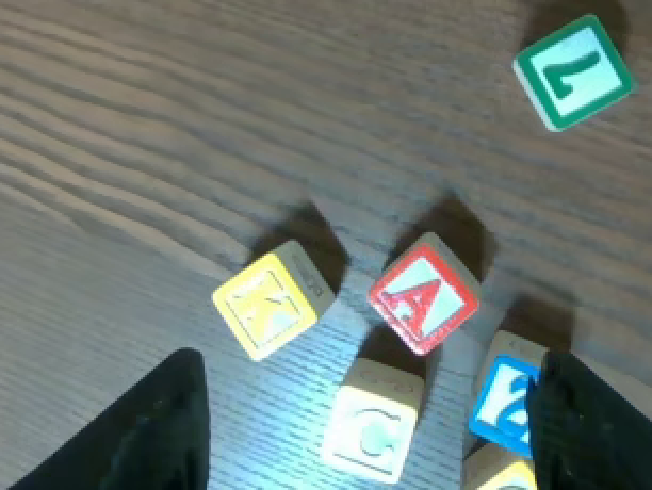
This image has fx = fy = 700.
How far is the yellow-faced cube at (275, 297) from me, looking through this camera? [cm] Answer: 25.0 cm
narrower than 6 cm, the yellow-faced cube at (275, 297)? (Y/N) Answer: Y
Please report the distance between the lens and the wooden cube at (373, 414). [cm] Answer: 24.4 cm
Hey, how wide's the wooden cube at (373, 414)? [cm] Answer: 2.9 cm
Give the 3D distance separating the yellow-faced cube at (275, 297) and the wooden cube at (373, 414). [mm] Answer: 54 mm
